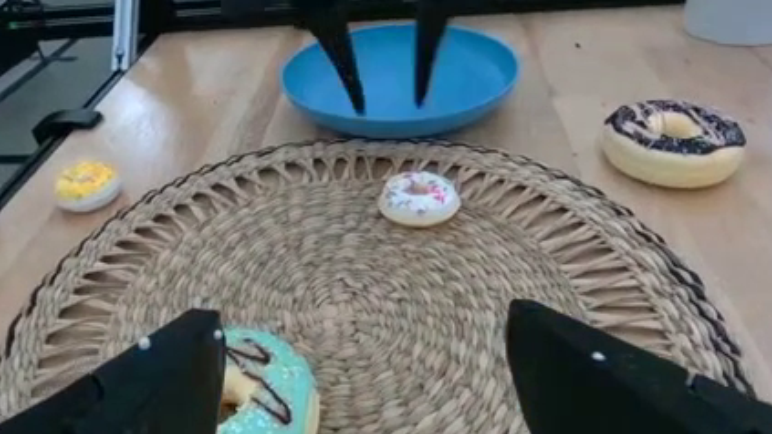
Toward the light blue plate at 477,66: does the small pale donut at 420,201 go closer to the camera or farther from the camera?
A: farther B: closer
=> A
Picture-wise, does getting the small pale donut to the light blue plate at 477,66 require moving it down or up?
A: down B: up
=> B
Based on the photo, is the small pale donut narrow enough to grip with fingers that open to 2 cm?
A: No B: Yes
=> A
